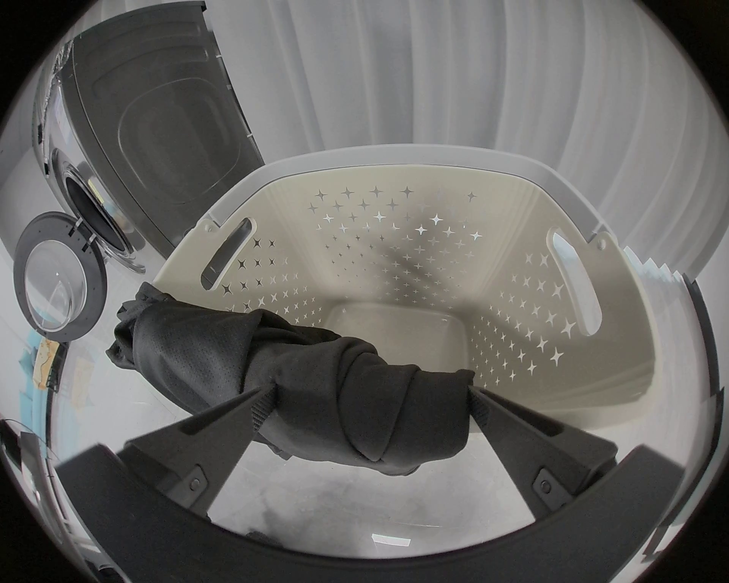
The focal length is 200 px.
So how far away from us is the garment at (341, 387) in this picture? Reply in plain English.
Answer:
Somewhere near 96 millimetres.
farther from camera: point (319, 187) than point (201, 229)?
Answer:
yes
Along the viewing direction, how far away is point (291, 184)? Reply in plain English.
Answer:
It's 247 millimetres away.
Tell me how far into the scene point (249, 192) sits, measured from the camera. Reply in plain English.
Answer:
The depth is 224 millimetres.
Range to point (472, 227)? Reply in plain English.
Answer:
247 millimetres from the camera.
What's the length of the vector from the garment at (341, 387) to point (319, 187)? Reply in plain English.
Answer:
256 millimetres or so.
Next, the distance between point (515, 211) and point (391, 170). Reply in plain English.
Answer:
Looks like 162 millimetres.
